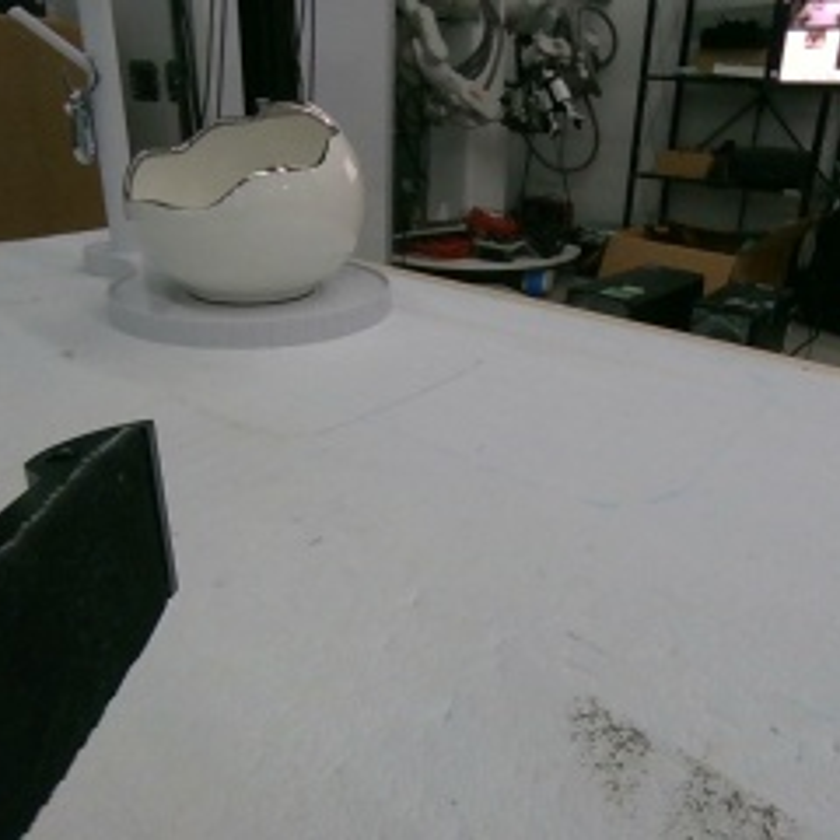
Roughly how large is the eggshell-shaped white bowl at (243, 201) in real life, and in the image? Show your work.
Physical span ≈ 12.5 cm
Edges: (140, 250), (359, 177)
Apparent span = √((359 − 140)² + (250 − 177)²) = 231 px
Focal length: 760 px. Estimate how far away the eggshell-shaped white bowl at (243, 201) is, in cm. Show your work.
Distance from the camera = focal length × physical span / apparent span = 760 × 12.5 / 231 = 41.1 cm
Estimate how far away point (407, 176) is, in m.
2.816
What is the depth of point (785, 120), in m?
2.982
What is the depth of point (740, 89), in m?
3.043
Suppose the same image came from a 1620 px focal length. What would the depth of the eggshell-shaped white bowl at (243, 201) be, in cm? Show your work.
Distance from the camera = focal length × physical span / apparent span = 1620 × 12.5 / 231 = 87.7 cm
